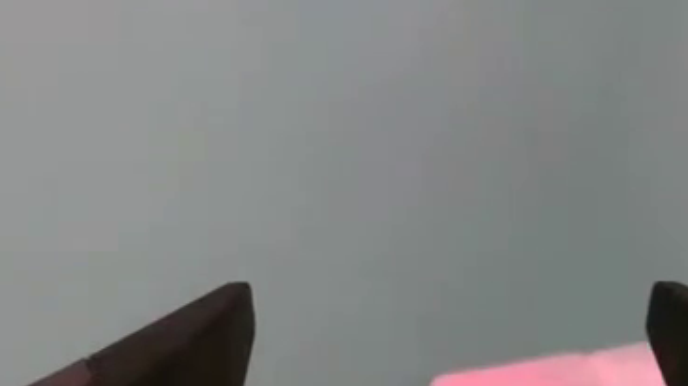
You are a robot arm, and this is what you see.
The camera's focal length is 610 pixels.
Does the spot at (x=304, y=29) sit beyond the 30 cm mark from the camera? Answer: No
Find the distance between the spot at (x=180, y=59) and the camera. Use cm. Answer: 25.1
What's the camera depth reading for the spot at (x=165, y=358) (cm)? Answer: 7.6
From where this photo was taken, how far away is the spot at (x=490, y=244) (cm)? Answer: 20.2
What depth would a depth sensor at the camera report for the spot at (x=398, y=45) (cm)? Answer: 25.2
